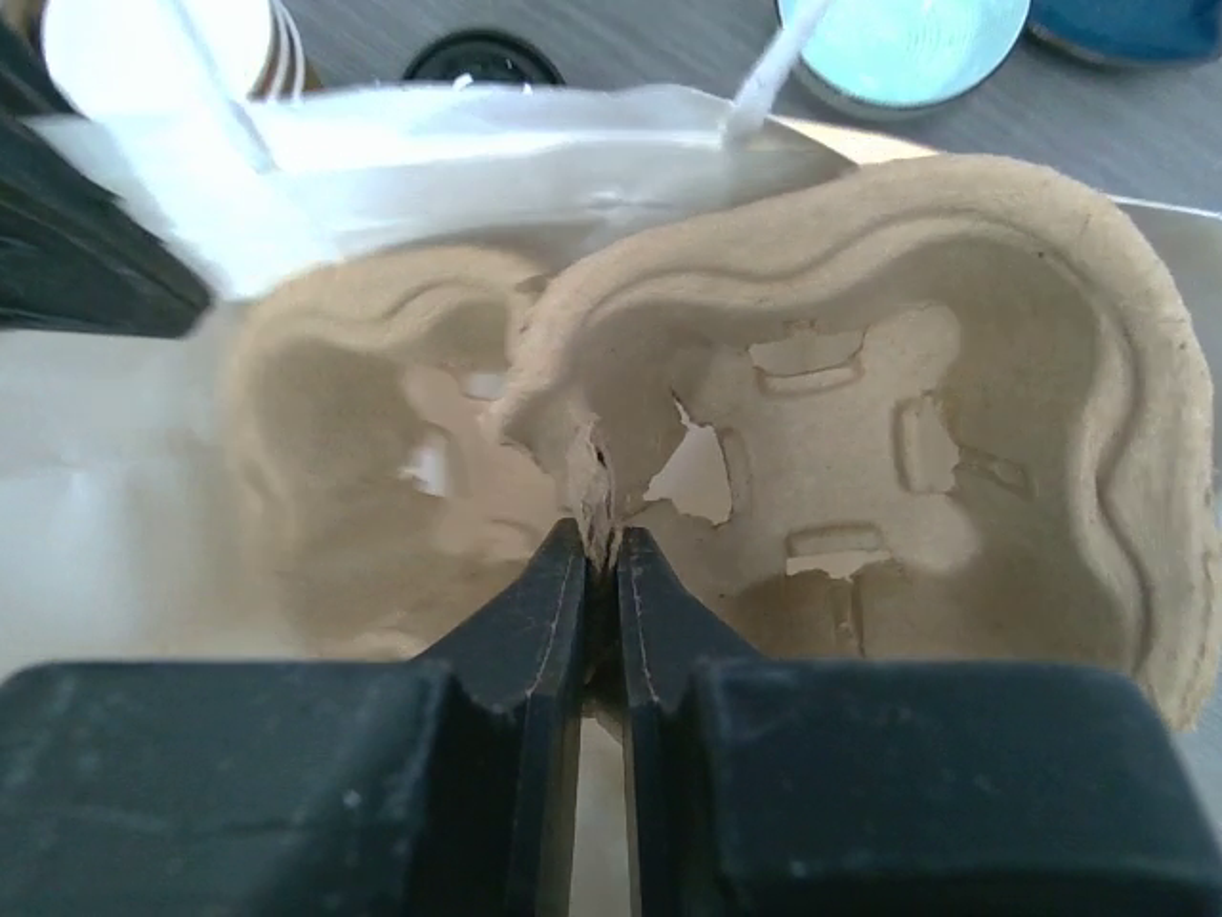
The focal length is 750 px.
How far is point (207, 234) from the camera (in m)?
0.13
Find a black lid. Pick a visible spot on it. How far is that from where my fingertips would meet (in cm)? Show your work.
Where the fingertips would meet: pixel (599, 548), depth ≈ 14.9 cm
Black lid: pixel (482, 56), depth ≈ 34.3 cm
Ahead = object depth - fingertip depth = 34.3 - 14.9 = 19.4 cm
Right of the fingertips ≈ -5.8 cm
Down from the fingertips ≈ -20.3 cm
Straight-line distance = sqrt(ahead^2 + right^2 + down^2) = sqrt(19.4^2 + (-5.8)^2 + (-20.3)^2) = 28.7 cm
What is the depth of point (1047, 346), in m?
0.14
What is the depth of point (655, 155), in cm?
12.7
